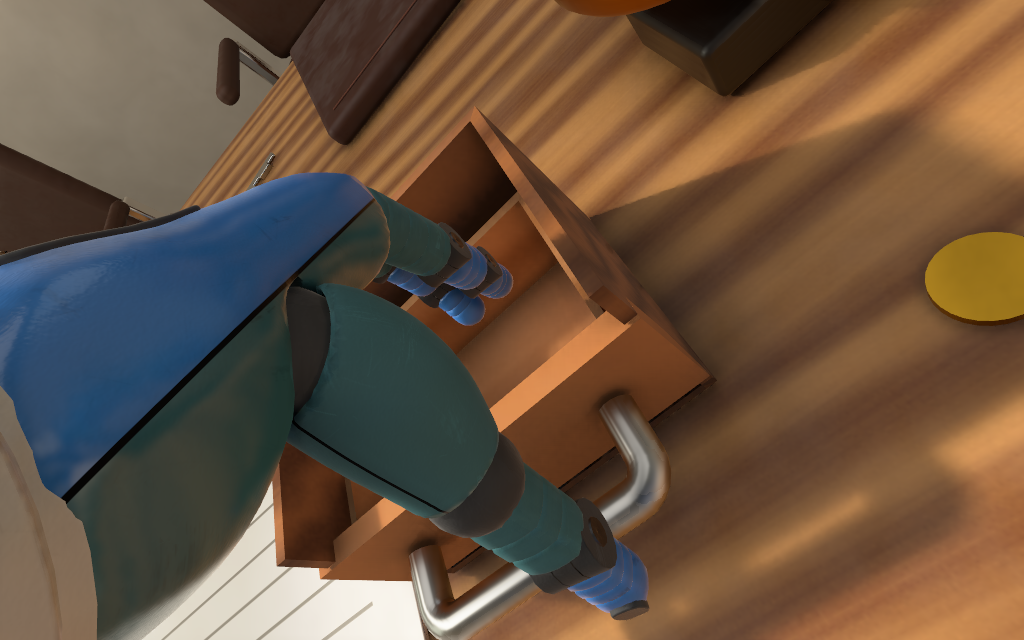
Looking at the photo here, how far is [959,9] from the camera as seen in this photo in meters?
0.240

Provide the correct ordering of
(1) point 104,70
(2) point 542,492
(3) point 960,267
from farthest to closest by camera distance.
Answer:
(1) point 104,70 > (3) point 960,267 > (2) point 542,492

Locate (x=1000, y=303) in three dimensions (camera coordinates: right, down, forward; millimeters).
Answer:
(175, -6, 188)

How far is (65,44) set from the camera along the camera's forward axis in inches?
85.25

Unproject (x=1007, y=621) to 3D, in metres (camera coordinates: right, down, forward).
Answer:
(0.153, 0.093, 0.163)

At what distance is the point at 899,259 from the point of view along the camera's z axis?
8.58 inches

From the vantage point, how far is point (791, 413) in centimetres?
22.2

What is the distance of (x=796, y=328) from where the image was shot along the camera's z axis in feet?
0.765

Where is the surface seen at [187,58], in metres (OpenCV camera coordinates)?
(-1.445, -1.165, 2.341)

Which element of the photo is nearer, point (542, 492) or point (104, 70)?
point (542, 492)

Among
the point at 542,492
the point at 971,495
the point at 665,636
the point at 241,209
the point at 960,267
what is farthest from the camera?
the point at 665,636

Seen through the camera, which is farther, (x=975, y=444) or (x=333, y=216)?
(x=975, y=444)

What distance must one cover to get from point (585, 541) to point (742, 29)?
272mm

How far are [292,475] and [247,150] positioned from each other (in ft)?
2.622

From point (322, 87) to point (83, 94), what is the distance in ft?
7.921

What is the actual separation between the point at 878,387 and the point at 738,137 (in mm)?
153

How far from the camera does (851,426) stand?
0.207 metres

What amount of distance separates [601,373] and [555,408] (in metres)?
0.023

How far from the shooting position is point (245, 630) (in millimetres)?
393

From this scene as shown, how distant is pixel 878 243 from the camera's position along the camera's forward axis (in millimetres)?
225

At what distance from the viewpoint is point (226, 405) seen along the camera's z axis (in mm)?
62

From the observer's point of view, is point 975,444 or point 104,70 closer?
point 975,444

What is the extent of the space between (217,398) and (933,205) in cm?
26.7
